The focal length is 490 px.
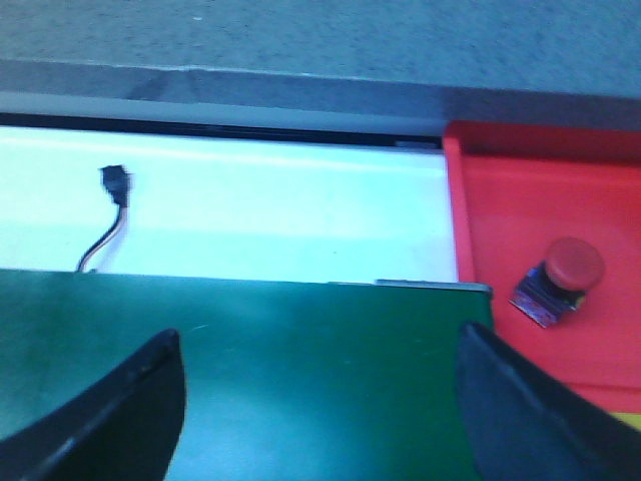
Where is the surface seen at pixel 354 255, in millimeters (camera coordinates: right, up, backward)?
(31, -22, -420)

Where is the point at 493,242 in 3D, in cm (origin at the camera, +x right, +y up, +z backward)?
(15.2, -1.1, -42.7)

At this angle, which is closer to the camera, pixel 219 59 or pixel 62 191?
pixel 219 59

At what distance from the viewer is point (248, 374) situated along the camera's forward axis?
303 mm

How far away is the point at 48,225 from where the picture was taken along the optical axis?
429mm

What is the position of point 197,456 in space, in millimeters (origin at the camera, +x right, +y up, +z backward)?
(-68, -129, -281)

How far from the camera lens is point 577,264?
335mm

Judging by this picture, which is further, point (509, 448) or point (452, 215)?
point (452, 215)

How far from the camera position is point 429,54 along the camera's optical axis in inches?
16.00

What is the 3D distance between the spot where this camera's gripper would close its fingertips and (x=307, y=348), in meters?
0.199

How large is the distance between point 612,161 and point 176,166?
40.8 cm

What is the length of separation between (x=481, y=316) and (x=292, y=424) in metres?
0.138

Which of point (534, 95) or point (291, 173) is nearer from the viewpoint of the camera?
point (534, 95)

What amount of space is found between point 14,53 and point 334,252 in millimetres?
306

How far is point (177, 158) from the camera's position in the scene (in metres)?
0.469

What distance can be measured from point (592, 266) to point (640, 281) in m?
0.114

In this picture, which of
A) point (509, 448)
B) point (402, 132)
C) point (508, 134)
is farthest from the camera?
point (402, 132)

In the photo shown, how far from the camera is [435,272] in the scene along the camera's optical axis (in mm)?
413

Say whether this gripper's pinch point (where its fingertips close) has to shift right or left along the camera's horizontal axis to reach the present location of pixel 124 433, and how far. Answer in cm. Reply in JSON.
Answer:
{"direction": "left", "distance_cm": 3.5}

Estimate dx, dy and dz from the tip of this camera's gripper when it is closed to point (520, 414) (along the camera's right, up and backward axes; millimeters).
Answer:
(31, 1, 33)

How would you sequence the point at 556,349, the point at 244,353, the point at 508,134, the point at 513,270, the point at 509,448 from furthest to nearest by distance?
the point at 508,134 > the point at 513,270 > the point at 556,349 > the point at 244,353 > the point at 509,448

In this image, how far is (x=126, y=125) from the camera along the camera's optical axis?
489mm

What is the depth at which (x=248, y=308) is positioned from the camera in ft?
1.061

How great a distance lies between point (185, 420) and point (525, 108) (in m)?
0.342

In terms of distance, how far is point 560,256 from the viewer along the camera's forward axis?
338 millimetres

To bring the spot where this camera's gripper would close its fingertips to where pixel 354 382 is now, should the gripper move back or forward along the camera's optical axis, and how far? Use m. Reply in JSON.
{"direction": "forward", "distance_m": 0.185}

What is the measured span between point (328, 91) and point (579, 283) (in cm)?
23.4
